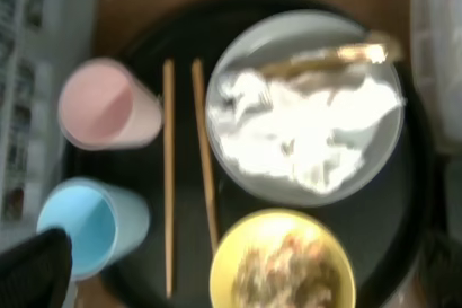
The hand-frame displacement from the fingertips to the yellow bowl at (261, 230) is 1.6 centimeters to the right, 15.7 centimeters down and 17.9 centimeters forward.
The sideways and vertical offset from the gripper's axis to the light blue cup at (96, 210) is 14.1 centimeters to the left and 15.7 centimeters down.
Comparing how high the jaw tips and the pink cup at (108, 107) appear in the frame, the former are lower.
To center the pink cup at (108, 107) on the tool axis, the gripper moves 13.1 centimeters to the left and 7.1 centimeters down.
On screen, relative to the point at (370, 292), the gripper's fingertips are higher.
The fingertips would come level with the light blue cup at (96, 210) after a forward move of 20.5 centimeters.
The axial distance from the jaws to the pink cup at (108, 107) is 25.2 centimeters.
